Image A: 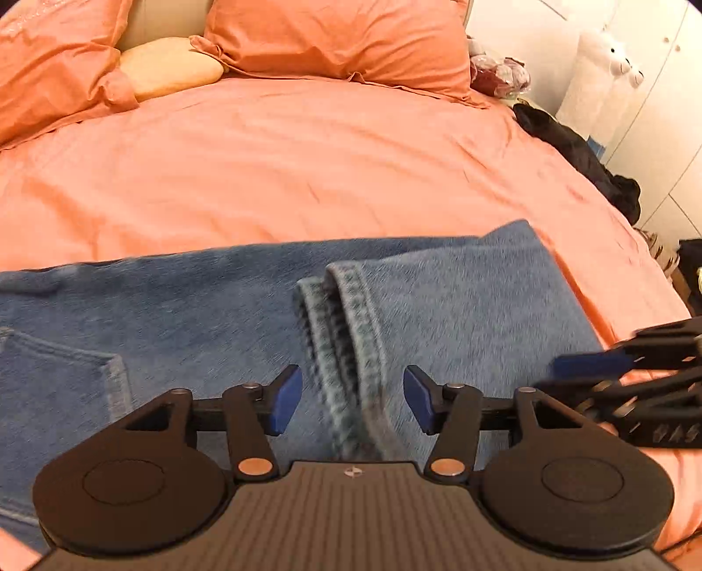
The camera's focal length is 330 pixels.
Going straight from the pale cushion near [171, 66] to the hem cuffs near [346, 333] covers 573 millimeters.
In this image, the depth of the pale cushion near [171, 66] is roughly 404 millimeters.
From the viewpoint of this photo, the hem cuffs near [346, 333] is 201 millimeters away.
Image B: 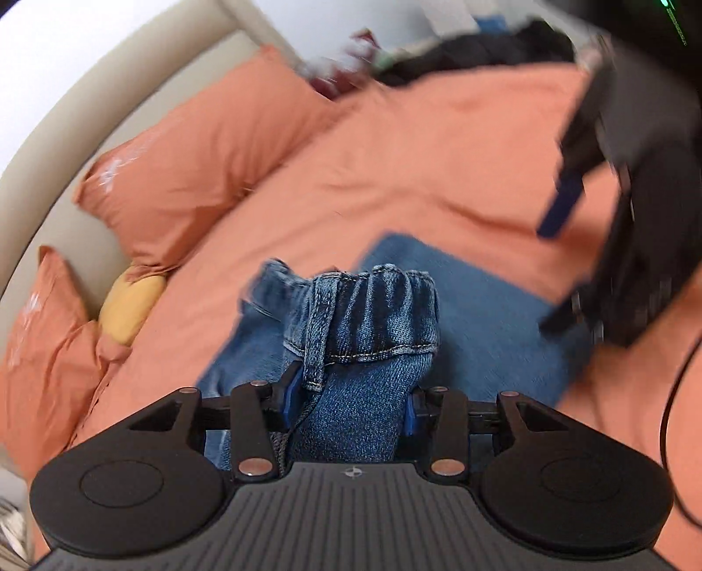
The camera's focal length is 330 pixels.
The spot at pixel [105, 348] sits 561 millimeters from the camera.
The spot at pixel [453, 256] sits 270 millimeters from the camera.
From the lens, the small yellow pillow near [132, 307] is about 599 millimeters away.
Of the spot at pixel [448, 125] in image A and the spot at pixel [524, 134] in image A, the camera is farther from the spot at pixel [524, 134] in image A.
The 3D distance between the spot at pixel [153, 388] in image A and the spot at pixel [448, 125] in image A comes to 560 millimeters.
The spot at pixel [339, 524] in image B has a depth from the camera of 46 millimeters.
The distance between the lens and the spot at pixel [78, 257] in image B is 654 millimeters.
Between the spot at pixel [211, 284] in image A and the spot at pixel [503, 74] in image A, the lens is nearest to the spot at pixel [211, 284] in image A.
